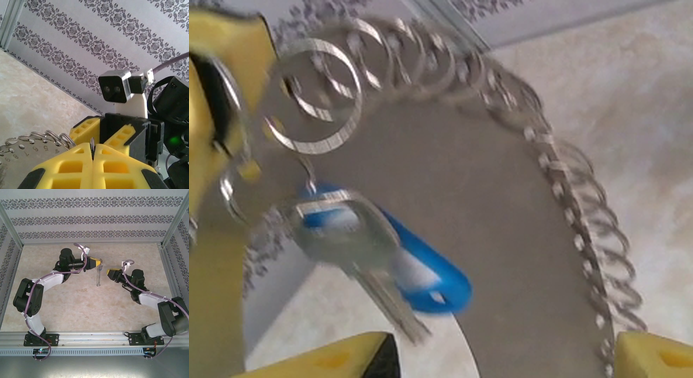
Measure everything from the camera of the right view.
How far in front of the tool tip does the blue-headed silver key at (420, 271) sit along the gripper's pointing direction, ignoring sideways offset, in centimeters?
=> 3.1 cm or so.
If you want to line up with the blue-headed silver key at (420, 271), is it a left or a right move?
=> Easy: left.
